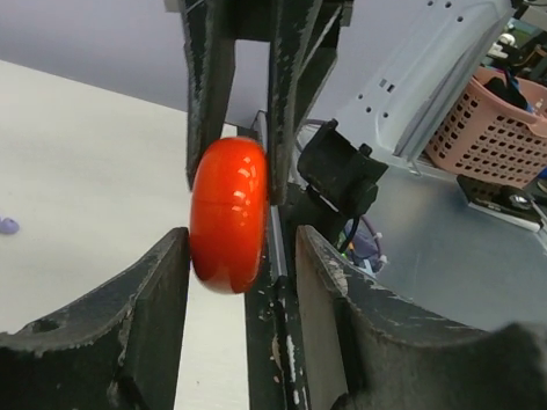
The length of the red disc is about 45 mm.
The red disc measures 21 mm across.
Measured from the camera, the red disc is 123 mm away.
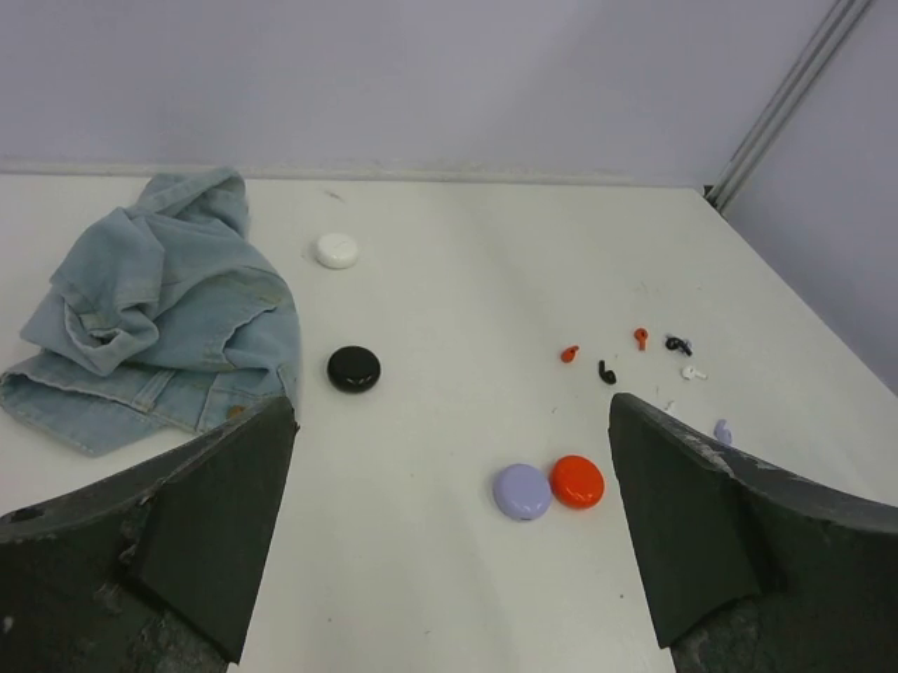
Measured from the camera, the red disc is 477 mm away.
